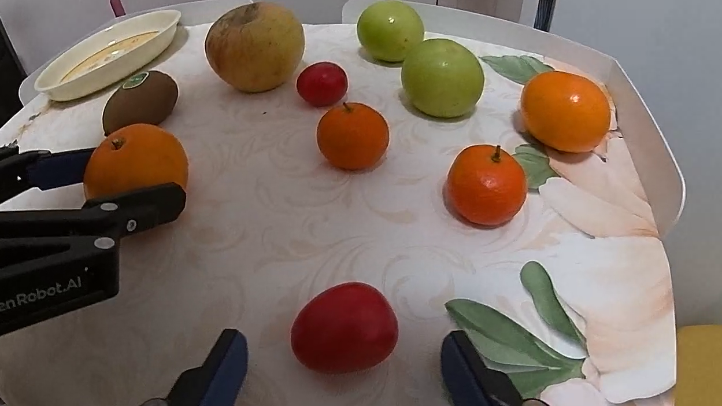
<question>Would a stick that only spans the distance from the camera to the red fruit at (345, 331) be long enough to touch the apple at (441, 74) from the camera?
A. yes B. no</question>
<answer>B</answer>
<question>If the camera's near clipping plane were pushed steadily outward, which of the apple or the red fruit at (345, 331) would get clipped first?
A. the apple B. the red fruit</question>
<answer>B</answer>
